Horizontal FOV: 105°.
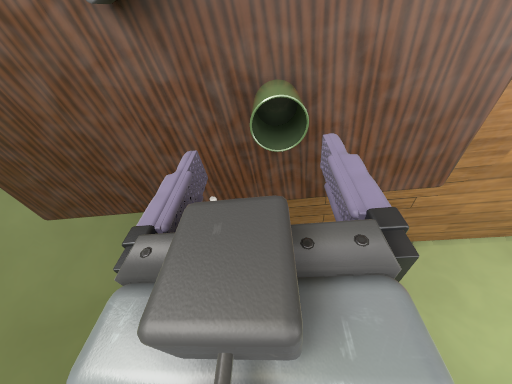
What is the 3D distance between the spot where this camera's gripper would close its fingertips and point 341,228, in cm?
9.9

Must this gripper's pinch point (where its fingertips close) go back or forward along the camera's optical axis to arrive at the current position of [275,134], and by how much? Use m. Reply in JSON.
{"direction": "forward", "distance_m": 0.179}

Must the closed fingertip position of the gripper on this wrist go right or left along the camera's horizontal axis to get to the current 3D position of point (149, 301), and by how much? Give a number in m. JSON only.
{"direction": "left", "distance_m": 0.025}

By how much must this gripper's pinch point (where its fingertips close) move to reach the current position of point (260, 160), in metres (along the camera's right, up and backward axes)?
(0.006, 0.040, -0.262)

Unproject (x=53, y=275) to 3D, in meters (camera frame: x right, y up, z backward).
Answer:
(-0.976, -0.402, -0.943)

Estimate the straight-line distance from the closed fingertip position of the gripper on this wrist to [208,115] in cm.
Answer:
24.6

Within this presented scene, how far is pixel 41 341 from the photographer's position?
876mm

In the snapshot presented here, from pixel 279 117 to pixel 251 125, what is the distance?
97 mm

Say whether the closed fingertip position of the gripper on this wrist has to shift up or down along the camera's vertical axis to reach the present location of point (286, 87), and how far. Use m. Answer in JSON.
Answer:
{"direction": "up", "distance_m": 0.121}

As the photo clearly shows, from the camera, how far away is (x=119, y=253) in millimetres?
1327

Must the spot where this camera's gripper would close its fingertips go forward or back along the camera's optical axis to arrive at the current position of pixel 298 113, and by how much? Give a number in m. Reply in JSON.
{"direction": "forward", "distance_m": 0.167}

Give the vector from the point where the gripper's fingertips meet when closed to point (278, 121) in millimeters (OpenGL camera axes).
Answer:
(37, 100, -197)

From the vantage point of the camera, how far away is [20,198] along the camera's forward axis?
524 millimetres

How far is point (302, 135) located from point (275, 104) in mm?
90

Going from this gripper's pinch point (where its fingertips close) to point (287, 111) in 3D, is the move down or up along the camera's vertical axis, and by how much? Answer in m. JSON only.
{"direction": "up", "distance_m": 0.113}

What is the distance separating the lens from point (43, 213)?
564 millimetres

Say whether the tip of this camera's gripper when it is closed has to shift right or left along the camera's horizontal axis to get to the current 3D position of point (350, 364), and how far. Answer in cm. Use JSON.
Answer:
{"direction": "right", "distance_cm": 1.8}

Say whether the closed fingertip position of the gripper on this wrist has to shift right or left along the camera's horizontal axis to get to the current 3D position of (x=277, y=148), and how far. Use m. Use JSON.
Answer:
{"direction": "right", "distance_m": 0.030}

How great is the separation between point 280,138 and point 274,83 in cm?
8.1

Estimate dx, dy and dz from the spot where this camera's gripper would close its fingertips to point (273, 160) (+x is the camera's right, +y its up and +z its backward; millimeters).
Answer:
(34, 40, -261)
